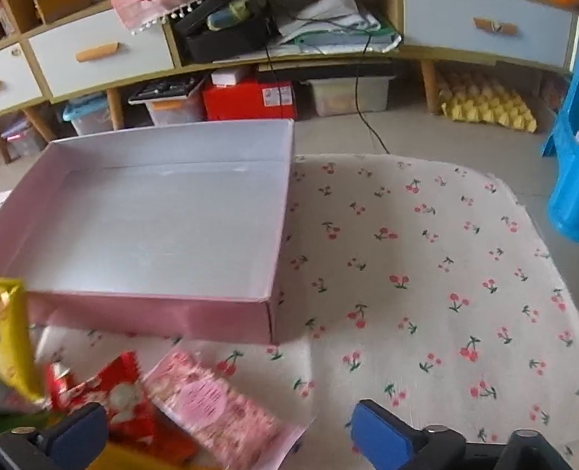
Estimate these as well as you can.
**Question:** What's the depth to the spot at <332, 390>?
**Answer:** 22cm

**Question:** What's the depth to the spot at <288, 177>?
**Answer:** 29cm

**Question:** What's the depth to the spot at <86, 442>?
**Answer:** 9cm

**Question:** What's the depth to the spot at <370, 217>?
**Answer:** 32cm

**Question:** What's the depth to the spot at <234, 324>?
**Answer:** 24cm

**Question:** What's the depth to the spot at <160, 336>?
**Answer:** 26cm

